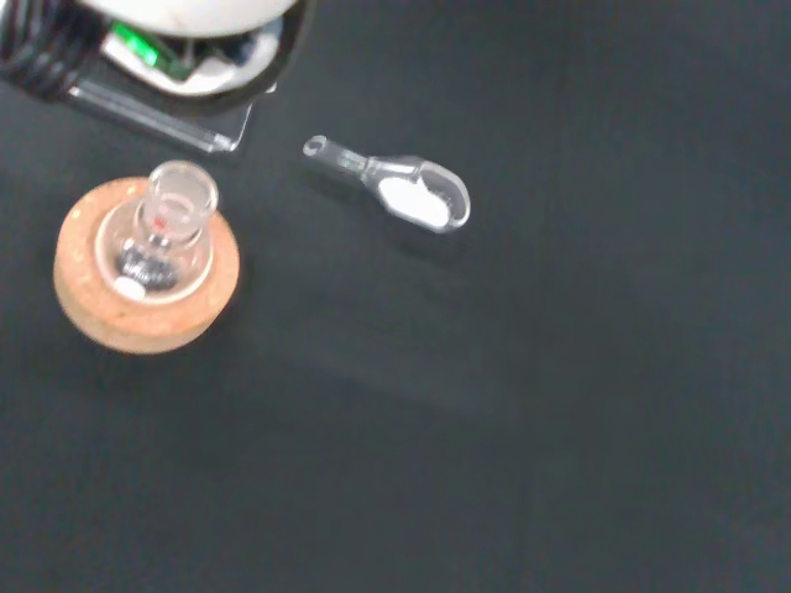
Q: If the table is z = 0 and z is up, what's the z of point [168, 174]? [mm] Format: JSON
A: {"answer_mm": 85}
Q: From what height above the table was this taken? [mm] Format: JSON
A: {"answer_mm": 357}
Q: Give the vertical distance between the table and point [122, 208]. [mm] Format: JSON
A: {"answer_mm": 35}
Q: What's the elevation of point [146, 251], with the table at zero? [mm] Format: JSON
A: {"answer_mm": 45}
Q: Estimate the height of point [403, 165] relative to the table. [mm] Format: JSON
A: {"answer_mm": 20}
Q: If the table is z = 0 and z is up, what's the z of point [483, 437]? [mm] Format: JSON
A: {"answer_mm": 0}
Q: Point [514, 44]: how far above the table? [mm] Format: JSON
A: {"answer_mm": 0}
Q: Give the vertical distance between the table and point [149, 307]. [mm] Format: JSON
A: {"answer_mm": 29}
